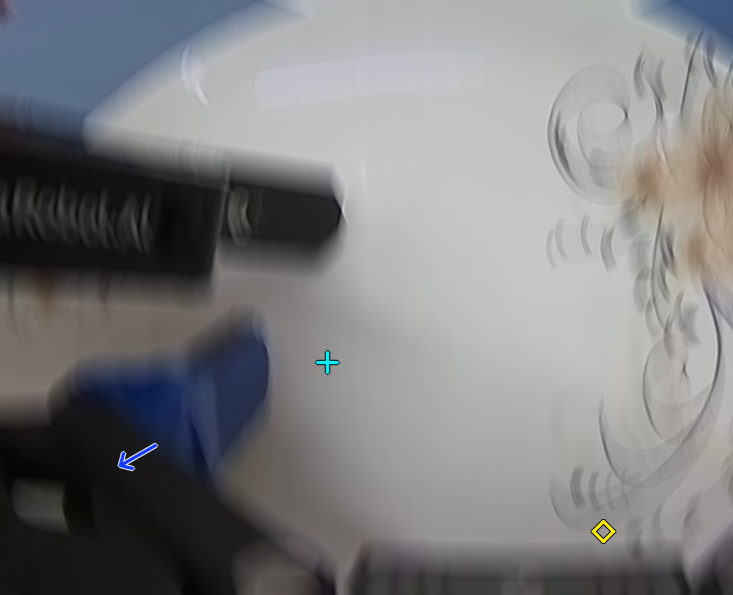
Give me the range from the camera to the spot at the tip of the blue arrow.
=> 3.1 inches.
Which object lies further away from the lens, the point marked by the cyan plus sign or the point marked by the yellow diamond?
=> The point marked by the cyan plus sign.
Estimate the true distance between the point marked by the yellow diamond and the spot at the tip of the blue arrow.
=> 3.2 inches.
